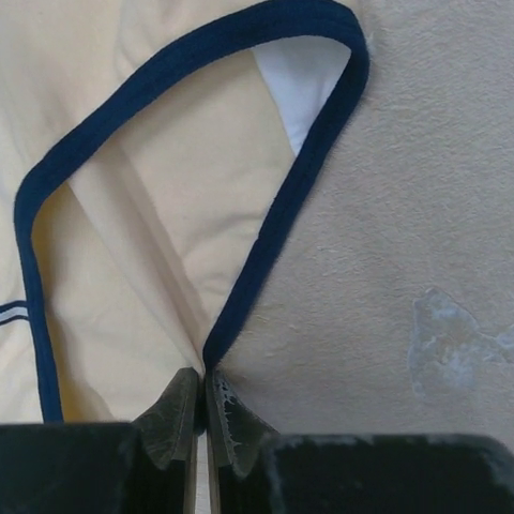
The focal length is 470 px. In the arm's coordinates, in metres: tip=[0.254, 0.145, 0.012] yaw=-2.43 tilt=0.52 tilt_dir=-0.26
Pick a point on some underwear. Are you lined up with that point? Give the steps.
Underwear: at (63, 150)
Where the gripper would land: (209, 366)
Gap right in the image ≈ -0.043 m
Gap up in the image ≈ 0.069 m
Image right, in the arm's axes = (cos(yaw), sin(yaw)) = (cos(-2.43), sin(-2.43)) = (-0.757, -0.653)
Image up, in the arm's axes = (-sin(yaw), cos(yaw)) = (0.653, -0.757)
Move = gap right × image right + gap up × image up = -0.043 × (-0.757, -0.653) + 0.069 × (0.653, -0.757) = (0.078, -0.024) m
Target = tip + move = (0.254, 0.145) + (0.078, -0.024) = (0.332, 0.121) m
Length of the move = √(0.078² + (-0.024)²) = 0.082 m
Lined up (within 0.02 m)? 0.082 ≥ 0.02, so no
